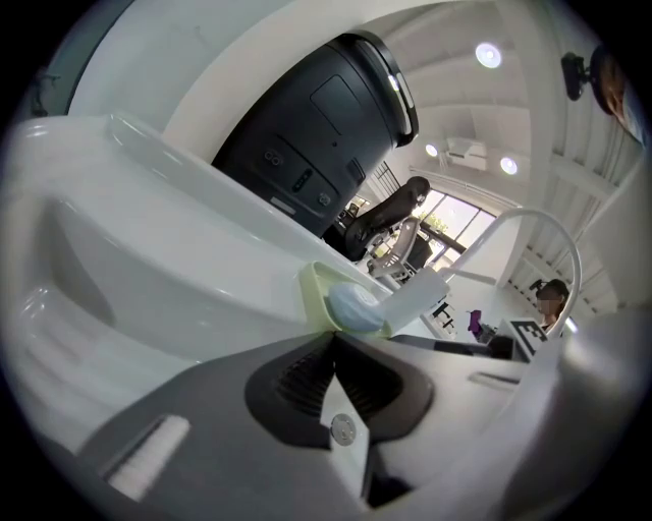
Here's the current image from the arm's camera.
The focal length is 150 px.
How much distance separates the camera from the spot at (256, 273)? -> 10.9 cm
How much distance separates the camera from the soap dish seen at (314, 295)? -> 12.7 cm
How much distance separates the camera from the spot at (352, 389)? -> 8.5 cm
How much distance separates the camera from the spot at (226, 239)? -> 10.7 cm
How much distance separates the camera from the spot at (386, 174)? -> 530.0 cm
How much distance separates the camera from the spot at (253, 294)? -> 9.4 cm
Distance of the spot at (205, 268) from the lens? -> 7.8 cm
